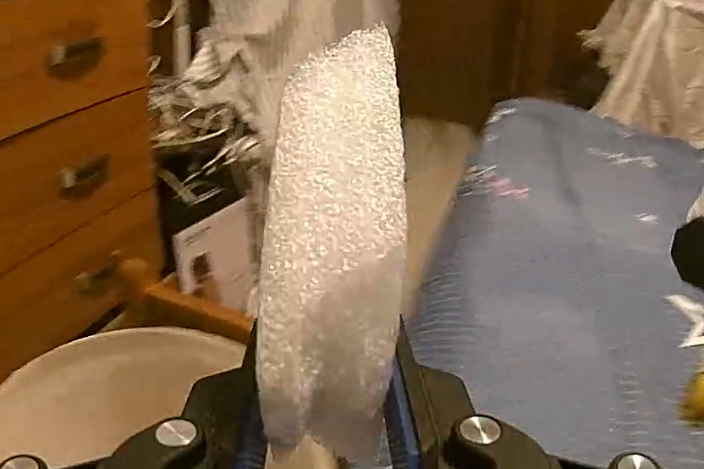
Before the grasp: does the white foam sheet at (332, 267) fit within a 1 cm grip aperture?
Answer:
no
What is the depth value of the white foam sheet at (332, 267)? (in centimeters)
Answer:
8 cm
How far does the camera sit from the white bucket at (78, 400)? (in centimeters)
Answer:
36 cm
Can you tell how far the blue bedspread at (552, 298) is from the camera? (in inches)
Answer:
20 in
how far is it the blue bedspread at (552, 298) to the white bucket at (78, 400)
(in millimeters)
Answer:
463 mm
